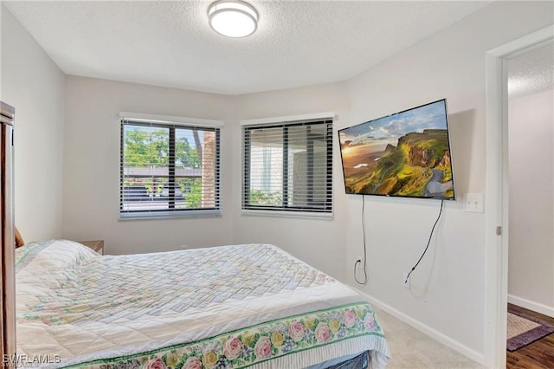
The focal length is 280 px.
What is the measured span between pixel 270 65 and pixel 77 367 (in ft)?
8.92

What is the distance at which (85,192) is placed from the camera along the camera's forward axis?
10.3 feet

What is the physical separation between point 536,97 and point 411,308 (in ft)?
8.52

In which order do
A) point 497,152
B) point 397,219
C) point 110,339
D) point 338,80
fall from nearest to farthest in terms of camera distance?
1. point 110,339
2. point 497,152
3. point 397,219
4. point 338,80

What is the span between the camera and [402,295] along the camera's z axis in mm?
2605

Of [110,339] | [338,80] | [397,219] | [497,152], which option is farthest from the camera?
[338,80]

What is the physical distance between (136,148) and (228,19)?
2110 millimetres

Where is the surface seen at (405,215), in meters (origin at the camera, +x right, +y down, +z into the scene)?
(1.19, 0.29, 2.57)

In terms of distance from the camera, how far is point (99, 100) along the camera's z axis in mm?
3182

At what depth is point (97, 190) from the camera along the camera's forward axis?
3.18 meters

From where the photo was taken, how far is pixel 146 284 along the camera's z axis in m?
1.71

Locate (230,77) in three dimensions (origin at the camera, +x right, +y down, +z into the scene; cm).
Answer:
(-53, -122, 315)

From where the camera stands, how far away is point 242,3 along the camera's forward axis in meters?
1.83

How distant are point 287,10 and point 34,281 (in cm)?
226

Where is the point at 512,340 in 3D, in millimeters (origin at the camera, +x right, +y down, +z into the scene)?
(1954, 1299, 2297)

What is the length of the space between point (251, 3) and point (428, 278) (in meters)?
2.54

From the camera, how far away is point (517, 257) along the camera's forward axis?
3.04 m

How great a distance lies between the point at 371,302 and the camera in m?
2.97

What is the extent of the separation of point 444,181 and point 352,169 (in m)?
1.02

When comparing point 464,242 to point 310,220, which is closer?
point 464,242

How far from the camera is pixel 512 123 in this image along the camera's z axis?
10.3 ft

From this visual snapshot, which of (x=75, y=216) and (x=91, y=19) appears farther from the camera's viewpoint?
(x=75, y=216)

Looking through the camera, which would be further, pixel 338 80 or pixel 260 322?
pixel 338 80
